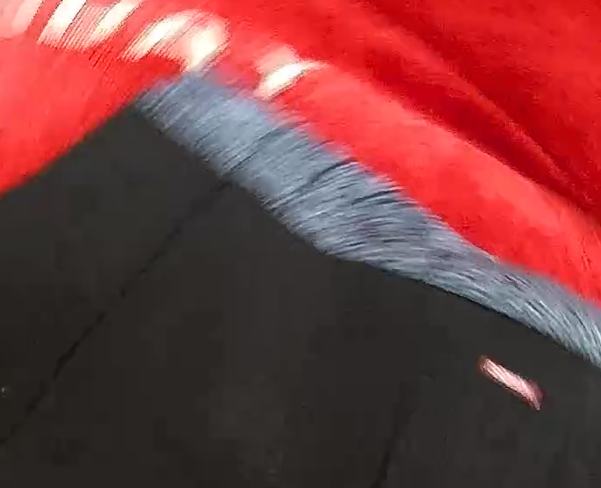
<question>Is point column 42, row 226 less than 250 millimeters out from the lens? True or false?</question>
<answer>True</answer>
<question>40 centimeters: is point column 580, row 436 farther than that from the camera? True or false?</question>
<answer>False</answer>
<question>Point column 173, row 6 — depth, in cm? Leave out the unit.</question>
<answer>22.2</answer>
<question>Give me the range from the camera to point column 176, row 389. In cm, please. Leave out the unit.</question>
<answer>12.6</answer>
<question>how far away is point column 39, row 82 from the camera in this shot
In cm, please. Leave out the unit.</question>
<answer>18.2</answer>
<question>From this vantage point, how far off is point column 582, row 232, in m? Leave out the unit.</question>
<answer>0.249</answer>
